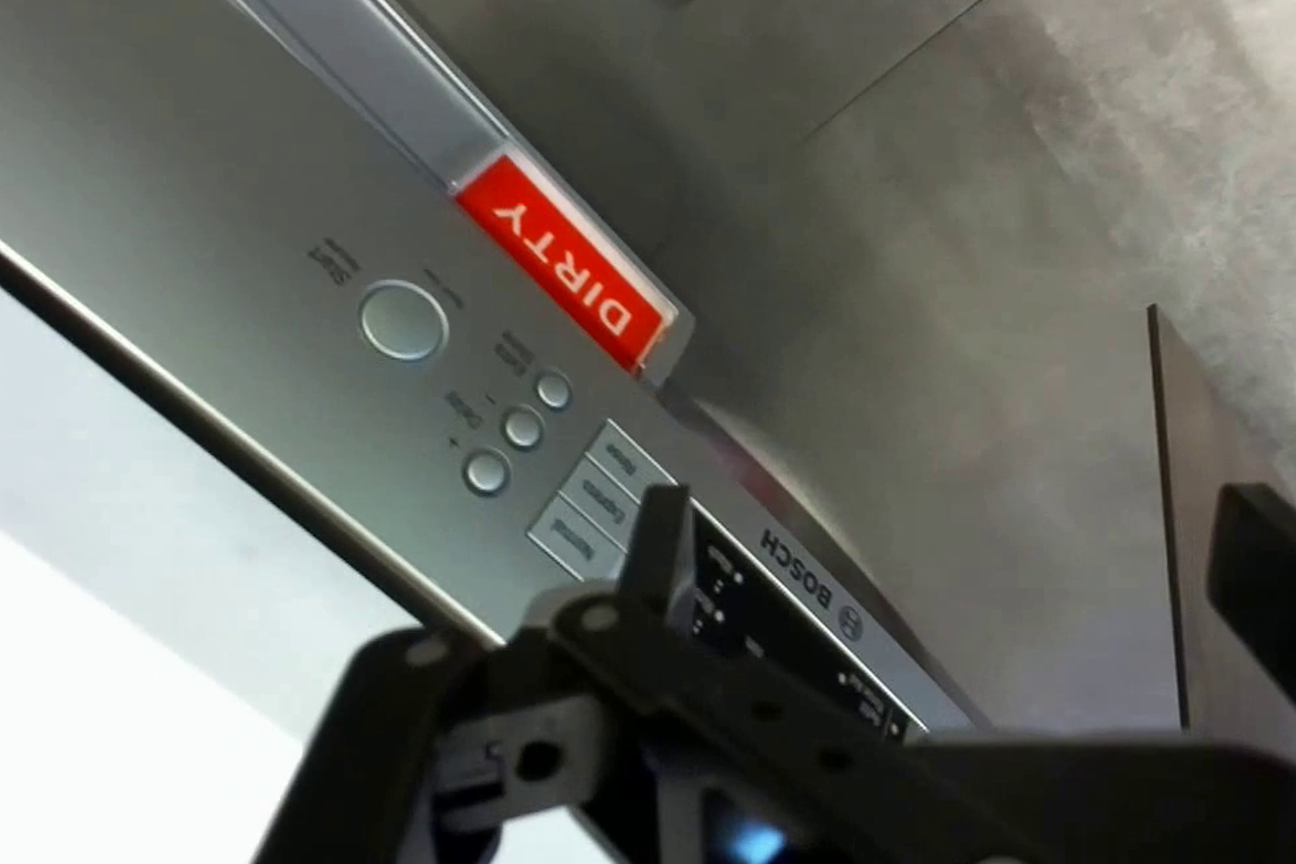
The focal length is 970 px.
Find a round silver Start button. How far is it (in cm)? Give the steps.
Pixel: (405, 319)
Endpoints: (365, 296), (441, 347)
Apparent size = √((441 - 365)² + (347 - 296)²) = 92 px
Real size ≈ 2.2 cm
Distance = focal length · real size / apparent size = 970 · 2.2 / 92 = 23.2 cm
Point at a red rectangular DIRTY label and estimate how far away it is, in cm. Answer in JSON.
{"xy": [567, 260], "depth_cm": 31.4}
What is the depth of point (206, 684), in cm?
19.8
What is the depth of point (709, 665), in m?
0.10
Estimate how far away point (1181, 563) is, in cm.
59.8
